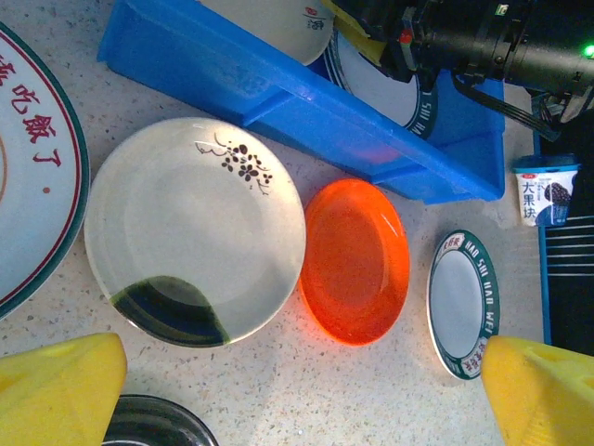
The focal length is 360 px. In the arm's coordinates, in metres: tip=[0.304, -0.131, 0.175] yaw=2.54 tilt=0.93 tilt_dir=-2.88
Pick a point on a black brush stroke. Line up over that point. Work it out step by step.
Black brush stroke: pixel (172, 310)
Going straight down, the gripper lands at: (132, 318)
Gap right in the picture ≈ 0.026 m
Gap up in the picture ≈ 0.003 m
Picture right, in the arm's axes = (cos(yaw), sin(yaw)) = (cos(2.54), sin(2.54)) = (-0.824, 0.566)
Picture up, in the arm's axes = (-sin(yaw), cos(yaw)) = (-0.566, -0.824)
Move = gap right × picture right + gap up × picture up = 0.026 × (-0.824, 0.566) + 0.003 × (-0.566, -0.824) = (-0.023, 0.012) m
New position = tip + move = (0.304, -0.131) + (-0.023, 0.012) = (0.281, -0.119) m
Length of the move = √((-0.023)² + 0.012²) = 0.026 m
Lined up already (within 0.02 m)? 0.026 ≥ 0.02, so no
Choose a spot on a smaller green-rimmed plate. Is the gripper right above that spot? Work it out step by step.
Smaller green-rimmed plate: pixel (462, 302)
Going straight down, the gripper lands at: (132, 318)
Gap right in the picture ≈ 0.407 m
Gap up in the picture ≈ 0.003 m
Picture right, in the arm's axes = (cos(yaw), sin(yaw)) = (cos(2.54), sin(2.54)) = (-0.824, 0.566)
Picture up, in the arm's axes = (-sin(yaw), cos(yaw)) = (-0.566, -0.824)
Move = gap right × picture right + gap up × picture up = 0.407 × (-0.824, 0.566) + 0.003 × (-0.566, -0.824) = (-0.337, 0.228) m
New position = tip + move = (0.304, -0.131) + (-0.337, 0.228) = (-0.033, 0.097) m
Length of the move = √((-0.337)² + 0.228²) = 0.407 m
Lined up (within 0.02 m)? 0.407 ≥ 0.02, so no
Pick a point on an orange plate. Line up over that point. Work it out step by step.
Orange plate: pixel (355, 260)
Going straight down, the gripper lands at: (132, 318)
Gap right in the picture ≈ 0.203 m
Gap up in the picture ≈ 0.046 m
Picture right, in the arm's axes = (cos(yaw), sin(yaw)) = (cos(2.54), sin(2.54)) = (-0.824, 0.566)
Picture up, in the arm's axes = (-sin(yaw), cos(yaw)) = (-0.566, -0.824)
Move = gap right × picture right + gap up × picture up = 0.203 × (-0.824, 0.566) + 0.046 × (-0.566, -0.824) = (-0.193, 0.077) m
New position = tip + move = (0.304, -0.131) + (-0.193, 0.077) = (0.111, -0.054) m
Length of the move = √((-0.193)² + 0.077²) = 0.208 m
Lined up already (within 0.02 m)? 0.208 ≥ 0.02, so no
